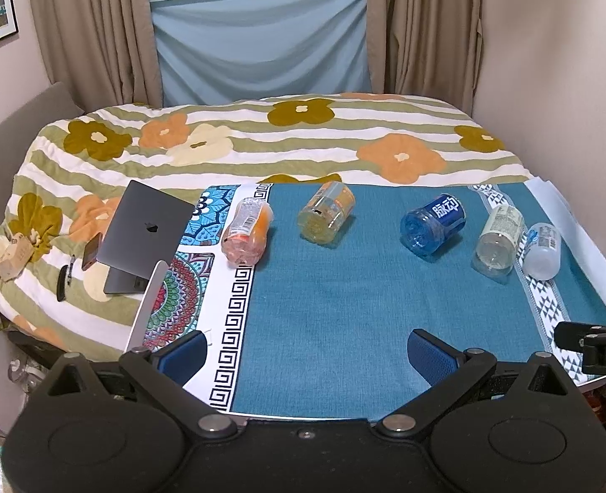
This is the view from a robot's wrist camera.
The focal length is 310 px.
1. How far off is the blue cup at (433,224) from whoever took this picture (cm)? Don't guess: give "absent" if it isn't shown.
38.2
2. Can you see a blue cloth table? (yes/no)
yes
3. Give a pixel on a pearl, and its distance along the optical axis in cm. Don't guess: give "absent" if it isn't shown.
absent
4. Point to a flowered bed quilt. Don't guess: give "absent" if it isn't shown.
(272,146)
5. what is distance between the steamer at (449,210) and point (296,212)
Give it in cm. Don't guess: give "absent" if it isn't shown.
absent
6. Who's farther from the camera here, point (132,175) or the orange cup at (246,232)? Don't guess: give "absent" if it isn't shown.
point (132,175)
